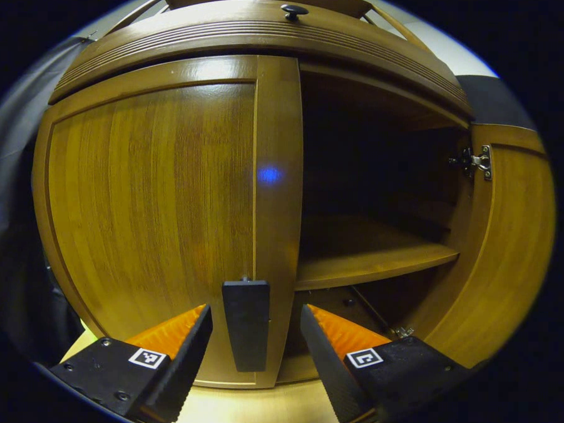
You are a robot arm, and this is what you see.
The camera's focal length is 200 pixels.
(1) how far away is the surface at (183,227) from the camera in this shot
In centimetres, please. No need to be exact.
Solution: It's about 13 centimetres away.
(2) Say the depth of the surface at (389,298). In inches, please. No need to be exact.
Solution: 15 inches from the camera.
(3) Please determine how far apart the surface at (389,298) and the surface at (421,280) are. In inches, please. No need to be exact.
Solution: Around 5 inches, point to point.
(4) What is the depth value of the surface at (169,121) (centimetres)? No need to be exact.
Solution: Looks like 11 centimetres.
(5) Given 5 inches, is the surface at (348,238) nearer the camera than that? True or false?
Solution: false
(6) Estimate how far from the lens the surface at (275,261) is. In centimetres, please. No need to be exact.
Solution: The depth is 15 centimetres.
